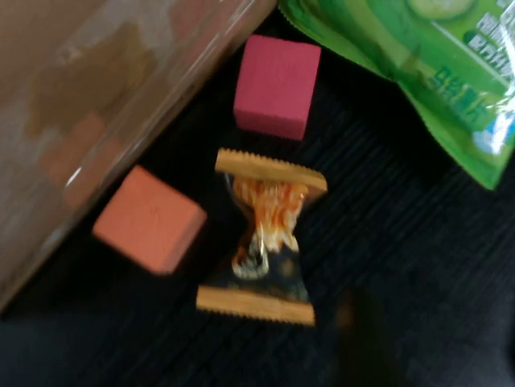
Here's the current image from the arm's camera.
To fit around the orange block at (149, 218), the fingers should spread 4.3 cm.
The small orange-and-dark snack packet has a depth from the camera of 21.7 cm.
Measured across, the magenta block at (278, 85) comes to 3.6 cm.
The z-distance from the camera to the magenta block at (278, 85) is 23.3 cm.
